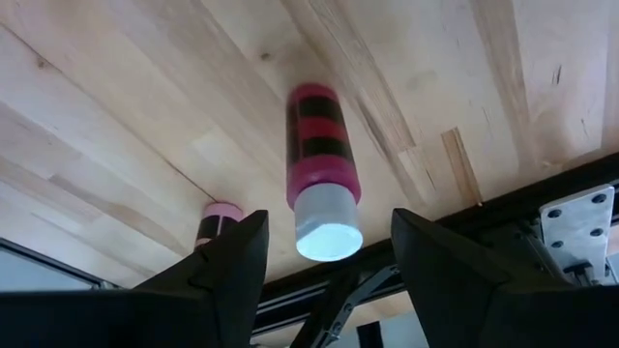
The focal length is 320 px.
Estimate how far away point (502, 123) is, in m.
0.213
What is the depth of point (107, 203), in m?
0.247
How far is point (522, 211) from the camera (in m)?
0.242
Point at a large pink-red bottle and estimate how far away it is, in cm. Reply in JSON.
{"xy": [323, 192], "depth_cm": 12.7}
